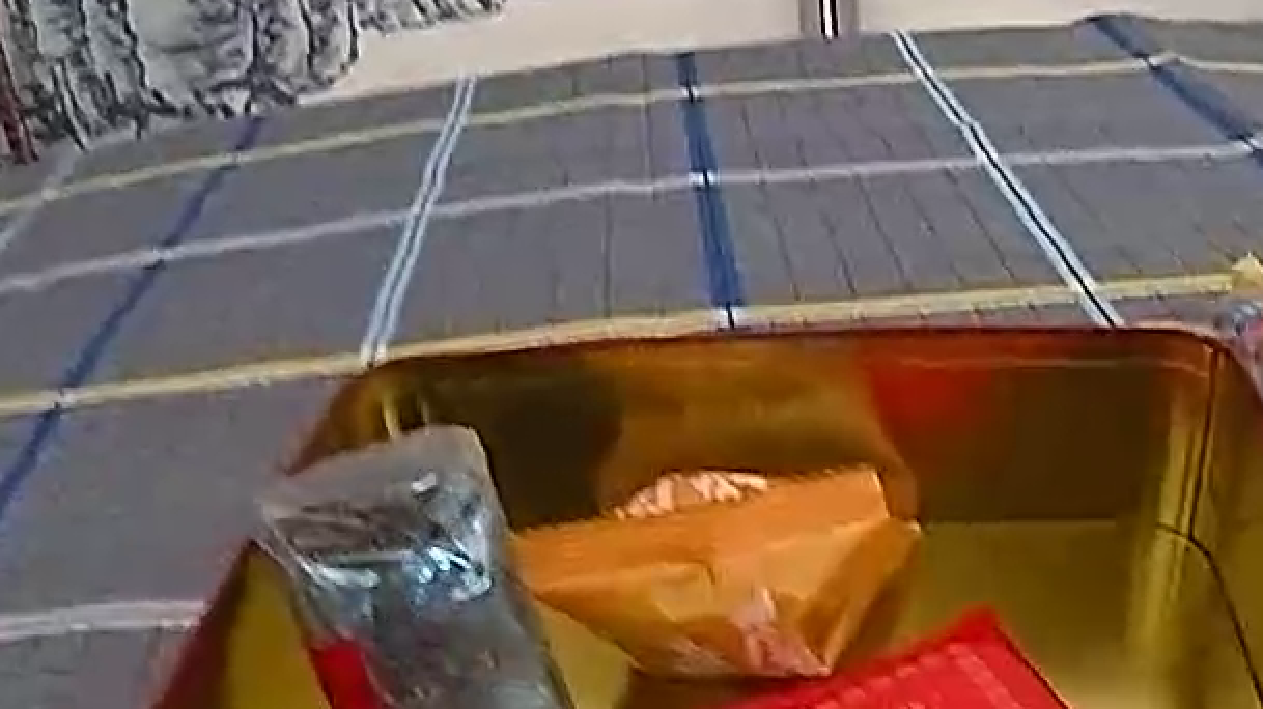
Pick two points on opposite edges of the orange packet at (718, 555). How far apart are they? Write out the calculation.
Physical size: about 3.7 cm
Opposite edges: (716, 472), (723, 681)
Size in the image = sqrt((723 - 716)^2 + (681 - 472)^2) = 209 px
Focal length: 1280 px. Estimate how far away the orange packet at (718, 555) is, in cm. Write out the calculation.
Distance = focal length * physical size / size in the image = 1280 * 3.7 / 209 = 22.7 cm
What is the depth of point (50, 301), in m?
0.438
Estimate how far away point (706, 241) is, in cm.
40.2
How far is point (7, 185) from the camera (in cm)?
57.4
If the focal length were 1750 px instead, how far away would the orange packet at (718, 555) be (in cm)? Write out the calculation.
Distance = focal length * physical size / size in the image = 1750 * 3.7 / 209 = 31.0 cm
